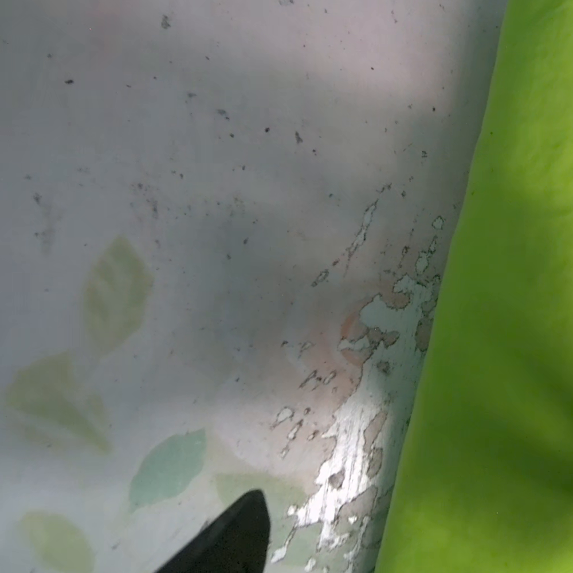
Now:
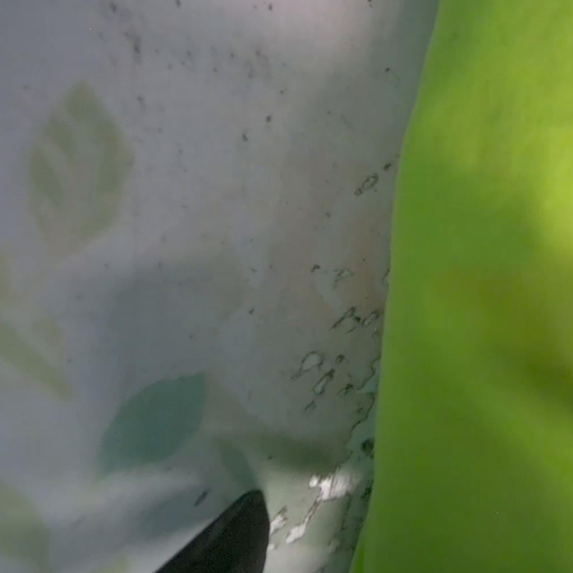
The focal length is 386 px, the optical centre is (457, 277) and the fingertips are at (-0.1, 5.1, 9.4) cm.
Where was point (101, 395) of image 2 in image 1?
[132, 449]
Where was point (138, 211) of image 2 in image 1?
[156, 316]
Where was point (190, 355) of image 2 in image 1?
[194, 415]
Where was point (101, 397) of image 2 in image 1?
[132, 451]
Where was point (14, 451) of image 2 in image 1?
[72, 494]
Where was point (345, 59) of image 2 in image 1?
[300, 194]
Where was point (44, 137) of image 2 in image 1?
[95, 274]
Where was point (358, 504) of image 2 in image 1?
[328, 529]
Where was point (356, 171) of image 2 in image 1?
[312, 269]
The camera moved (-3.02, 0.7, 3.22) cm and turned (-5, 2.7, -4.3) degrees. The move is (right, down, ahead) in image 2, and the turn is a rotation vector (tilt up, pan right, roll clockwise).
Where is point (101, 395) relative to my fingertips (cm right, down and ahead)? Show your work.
Same point in image 1: (132, 449)
Lens distortion: small
Corrected for the turn = (132, 449) rotated by (5, -2.7, 4.3) degrees = (100, 391)
Parallax in y = 391 - 395 = -4 px, too small to triangulate
Depth ≈ 8.5 cm
Right of the camera ≈ -7.8 cm
Down from the camera ≈ 2.4 cm
Offset = (right, down, depth) - fingertips = (-7.8, 2.4, 8.5) - (-0.1, 5.1, 9.4) = (-7.7, -2.7, -0.9) cm
If I closed now, would that point be between the fingertips? no
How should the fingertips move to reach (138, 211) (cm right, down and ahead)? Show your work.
Same point in image 1: (156, 316)
Lens distortion: small, but non-square pixels can throw off triangulation
Depth ≈ 8.3 cm
Right of the camera = (x - centre x) × depth / focal length = (138 - 457) × 8.3 / 386 = -6.9 cm
Down from the camera = (y - centre y) × depth / focal length = (211 - 277) × 8.3 / 386 = -1.4 cm
Offset = (right, down, depth) - fingertips = (-6.9, -1.4, 8.3) - (-0.1, 5.1, 9.4) = (-6.8, -6.5, -1.1) cm
If I closed now, would that point be between the fingertips? no
